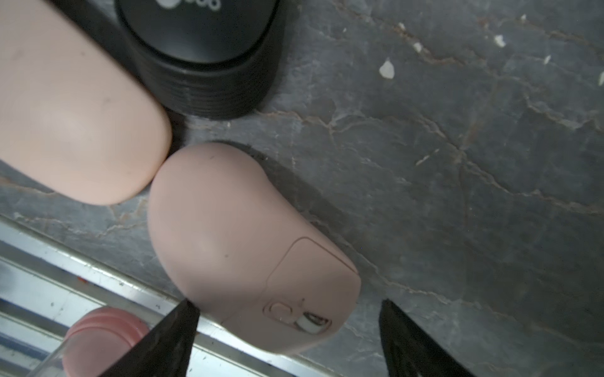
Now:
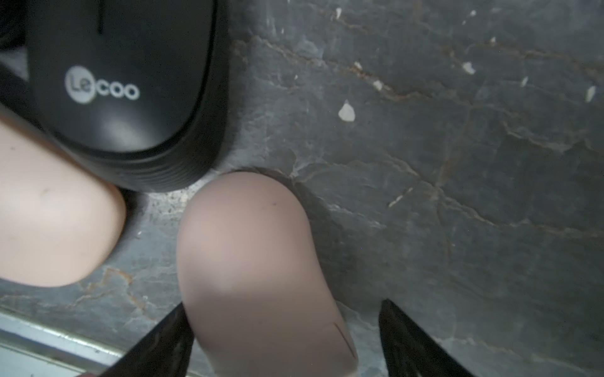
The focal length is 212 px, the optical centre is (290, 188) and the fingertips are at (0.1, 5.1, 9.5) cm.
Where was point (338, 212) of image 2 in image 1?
[369, 166]
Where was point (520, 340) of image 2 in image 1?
[522, 307]
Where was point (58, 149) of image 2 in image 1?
[121, 62]
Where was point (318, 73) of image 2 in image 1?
[365, 28]
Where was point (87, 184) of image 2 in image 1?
[144, 101]
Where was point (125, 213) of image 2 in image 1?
[170, 140]
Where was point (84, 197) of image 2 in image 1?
[139, 113]
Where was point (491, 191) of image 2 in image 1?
[509, 159]
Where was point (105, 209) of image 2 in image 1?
[156, 129]
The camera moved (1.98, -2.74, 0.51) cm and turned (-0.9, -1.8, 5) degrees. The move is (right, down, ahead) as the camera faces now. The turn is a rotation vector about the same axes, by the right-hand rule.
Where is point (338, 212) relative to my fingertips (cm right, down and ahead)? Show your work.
Same point in image 1: (369, 166)
Lens distortion: small
Without the rotation = (369, 166) rotated by (0.9, 1.8, -5) degrees = (374, 155)
Parallax in y = 155 - 212 = -57 px
Pixels from centre = 155 - 188 = -33 px
Depth = (focal length * move down - pixels from centre * move ahead) / parallax = (212 * (-2.74) - (-33) * 0.51) / (-57) = (-580.88 - (-16.83)) / (-57) = -564.05 / (-57) = 9.9 cm
Right of the camera = (x - centre x) * depth / focal length = (338 - 290) * 9.9 / 212 = 2.2 cm
Down from the camera = (y - centre y) * depth / focal length = (212 - 188) * 9.9 / 212 = 1.1 cm
From the fingertips = (right, down, depth) - fingertips = (2.2, 1.1, 9.9) - (0.1, 5.1, 9.5) = (2.1, -4.0, 0.4) cm
Between the fingers? no
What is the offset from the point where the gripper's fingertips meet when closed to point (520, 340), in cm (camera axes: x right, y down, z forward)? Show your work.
Same point in image 1: (522, 307)
Lens distortion: small
Without the rotation = (522, 307) rotated by (0.9, 1.8, -5) degrees = (545, 285)
Parallax in y = 285 - 340 = -55 px
Pixels from centre = 285 - 188 = 97 px
Depth = (focal length * move down - pixels from centre * move ahead) / parallax = (212 * (-2.74) - 97 * 0.51) / (-55) = (-580.88 - 49.47) / (-55) = -630.35 / (-55) = 11.5 cm
Right of the camera: about 12.5 cm
Down from the camera: about 7.7 cm
From the fingertips = (right, down, depth) - fingertips = (12.5, 7.7, 11.5) - (0.1, 5.1, 9.5) = (12.4, 2.6, 2.0) cm
Between the fingers? no
